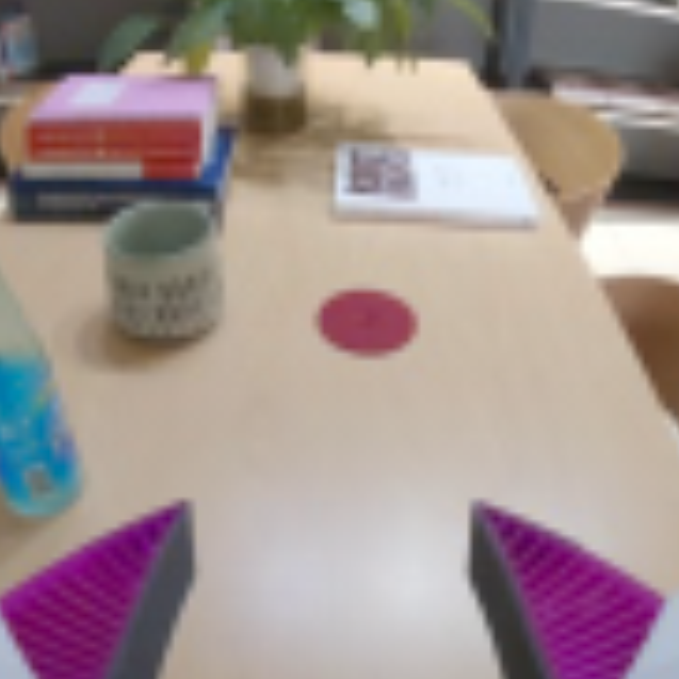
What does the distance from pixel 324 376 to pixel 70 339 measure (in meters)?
0.226

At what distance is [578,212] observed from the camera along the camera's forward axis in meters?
0.911

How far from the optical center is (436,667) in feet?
1.128

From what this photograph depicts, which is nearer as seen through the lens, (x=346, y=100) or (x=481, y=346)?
(x=481, y=346)

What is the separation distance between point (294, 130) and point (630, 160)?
2008 mm

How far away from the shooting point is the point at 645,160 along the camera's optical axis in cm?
240.9

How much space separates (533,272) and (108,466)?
1.500 ft

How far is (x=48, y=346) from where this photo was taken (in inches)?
21.00

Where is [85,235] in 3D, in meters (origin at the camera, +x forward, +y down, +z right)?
(0.675, -0.110, -0.280)

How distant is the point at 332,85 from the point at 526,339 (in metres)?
0.694

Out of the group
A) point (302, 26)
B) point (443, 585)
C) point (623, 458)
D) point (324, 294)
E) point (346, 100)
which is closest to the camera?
point (443, 585)

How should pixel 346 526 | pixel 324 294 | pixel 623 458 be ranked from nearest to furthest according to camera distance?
pixel 346 526
pixel 623 458
pixel 324 294

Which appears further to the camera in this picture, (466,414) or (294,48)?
(294,48)

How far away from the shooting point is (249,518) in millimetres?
421

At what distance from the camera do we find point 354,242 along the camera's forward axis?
2.263ft

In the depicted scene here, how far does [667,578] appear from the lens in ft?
1.255

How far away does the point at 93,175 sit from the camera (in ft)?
2.201

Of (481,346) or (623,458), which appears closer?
(623,458)

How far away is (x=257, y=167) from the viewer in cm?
81.6

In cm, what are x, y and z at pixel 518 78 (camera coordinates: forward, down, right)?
(194.9, -83.7, 59.2)

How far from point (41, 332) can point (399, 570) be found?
0.372 metres

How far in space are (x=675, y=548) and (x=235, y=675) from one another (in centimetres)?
30.4

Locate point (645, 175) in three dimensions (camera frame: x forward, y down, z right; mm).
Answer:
(2452, -653, 1285)
